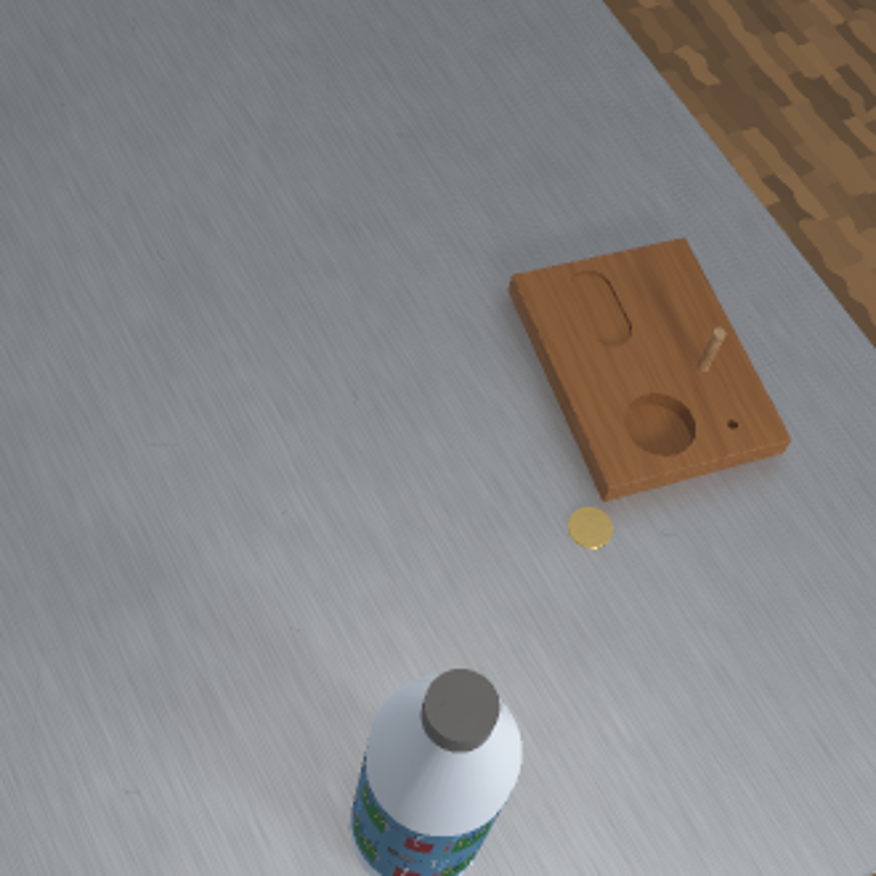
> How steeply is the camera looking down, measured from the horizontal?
59°
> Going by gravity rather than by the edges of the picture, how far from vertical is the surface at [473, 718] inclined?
89°
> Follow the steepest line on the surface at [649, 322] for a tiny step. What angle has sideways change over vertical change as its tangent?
90°
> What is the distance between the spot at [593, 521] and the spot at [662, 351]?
0.12 m
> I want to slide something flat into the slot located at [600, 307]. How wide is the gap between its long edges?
0.03 m
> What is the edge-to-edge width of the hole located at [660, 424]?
0.04 m
